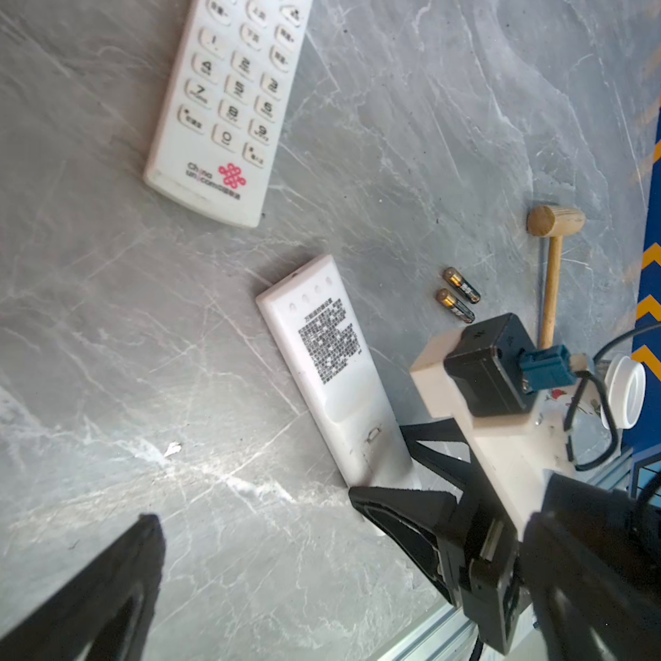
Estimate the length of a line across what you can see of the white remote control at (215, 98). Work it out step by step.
Physical size ≈ 4.8 cm
Opposite edges: (168, 87), (283, 115)
Size in pixels = √((283 − 168)² + (115 − 87)²) = 118 px
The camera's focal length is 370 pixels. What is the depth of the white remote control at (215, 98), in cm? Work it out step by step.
Depth = focal length × physical size ÷ size in pixels = 370 × 4.8 ÷ 118 = 15.1 cm
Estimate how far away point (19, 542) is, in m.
0.150
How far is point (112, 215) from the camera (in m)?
0.157
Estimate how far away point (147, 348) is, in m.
0.171
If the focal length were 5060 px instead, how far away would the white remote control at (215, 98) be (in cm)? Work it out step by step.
Depth = focal length × physical size ÷ size in pixels = 5060 × 4.8 ÷ 118 = 205.8 cm
